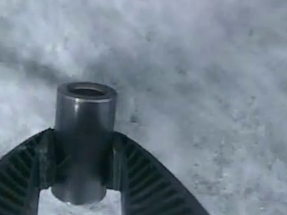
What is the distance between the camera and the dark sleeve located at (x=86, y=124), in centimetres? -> Somewhere near 11.0 centimetres.
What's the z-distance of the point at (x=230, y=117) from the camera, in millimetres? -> Looks like 138 millimetres.
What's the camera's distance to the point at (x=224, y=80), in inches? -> About 5.2 inches.
